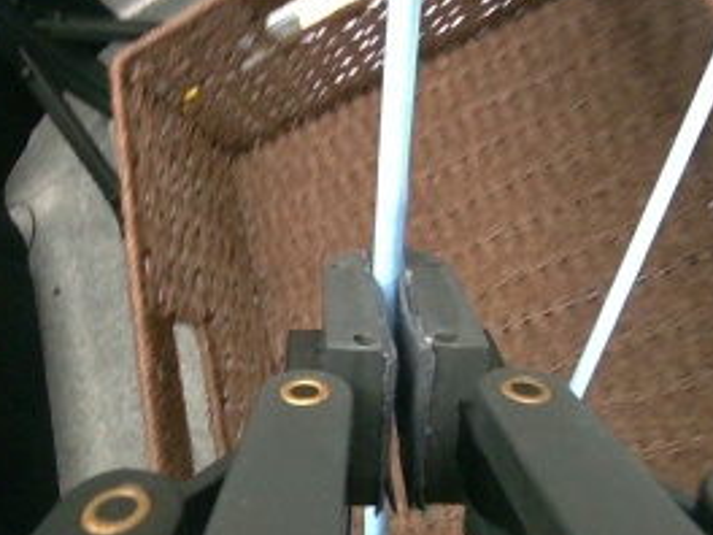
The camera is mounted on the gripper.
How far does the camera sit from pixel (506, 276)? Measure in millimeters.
323 mm.

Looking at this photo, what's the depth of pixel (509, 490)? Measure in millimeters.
63 mm.

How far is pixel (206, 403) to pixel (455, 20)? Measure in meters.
0.270 m.

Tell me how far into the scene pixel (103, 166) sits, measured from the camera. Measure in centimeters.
113.8 cm.

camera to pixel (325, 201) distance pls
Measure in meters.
0.381 m.

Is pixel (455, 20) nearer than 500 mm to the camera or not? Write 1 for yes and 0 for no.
1

